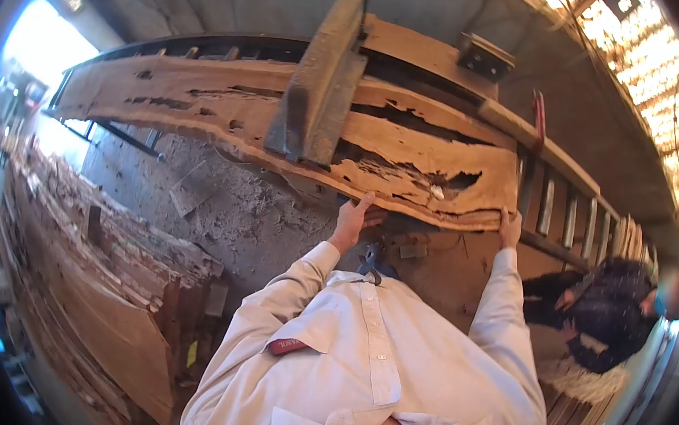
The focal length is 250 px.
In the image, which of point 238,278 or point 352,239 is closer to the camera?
point 352,239

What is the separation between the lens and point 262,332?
338 millimetres

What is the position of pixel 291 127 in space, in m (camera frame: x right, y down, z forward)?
(-0.107, -0.190, 0.515)

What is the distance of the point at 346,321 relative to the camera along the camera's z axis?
324 mm

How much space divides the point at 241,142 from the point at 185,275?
0.876 metres

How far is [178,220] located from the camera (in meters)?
1.527

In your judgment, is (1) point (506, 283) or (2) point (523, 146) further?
(2) point (523, 146)

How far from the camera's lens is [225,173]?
1.512 meters

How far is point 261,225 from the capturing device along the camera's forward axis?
5.024 feet

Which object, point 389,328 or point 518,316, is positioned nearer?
point 389,328

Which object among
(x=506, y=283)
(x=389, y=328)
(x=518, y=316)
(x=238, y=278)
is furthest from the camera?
(x=238, y=278)

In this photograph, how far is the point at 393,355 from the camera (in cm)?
25.4

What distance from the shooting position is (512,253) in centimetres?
51.2

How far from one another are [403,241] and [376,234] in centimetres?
18.3

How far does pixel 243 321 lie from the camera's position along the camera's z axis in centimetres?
35.3

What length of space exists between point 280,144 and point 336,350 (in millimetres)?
482

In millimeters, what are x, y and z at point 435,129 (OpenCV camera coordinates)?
(277, -243, 642)

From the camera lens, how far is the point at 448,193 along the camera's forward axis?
641mm

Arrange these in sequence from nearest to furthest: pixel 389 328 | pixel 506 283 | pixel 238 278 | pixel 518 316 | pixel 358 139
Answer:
pixel 389 328 < pixel 518 316 < pixel 506 283 < pixel 358 139 < pixel 238 278

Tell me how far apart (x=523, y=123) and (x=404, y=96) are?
0.423 meters

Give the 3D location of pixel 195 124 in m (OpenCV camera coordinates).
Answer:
(-0.429, -0.262, 0.598)

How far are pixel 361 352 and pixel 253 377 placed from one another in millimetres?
132

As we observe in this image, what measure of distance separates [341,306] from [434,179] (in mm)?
434
